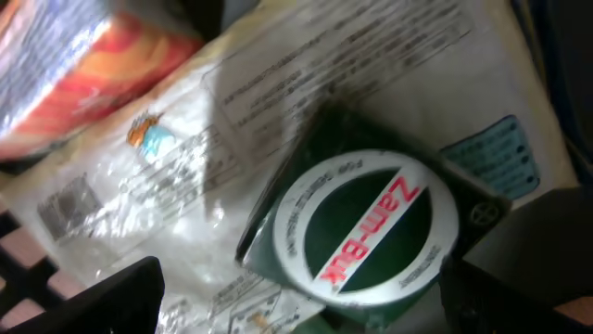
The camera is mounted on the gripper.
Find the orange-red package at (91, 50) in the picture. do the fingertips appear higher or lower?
In the picture, the fingertips appear lower than the orange-red package at (91, 50).
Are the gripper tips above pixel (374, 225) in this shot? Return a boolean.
False.
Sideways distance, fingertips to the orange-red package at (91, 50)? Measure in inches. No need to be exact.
That's 2 in left.
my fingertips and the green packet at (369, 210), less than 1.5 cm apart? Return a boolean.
False
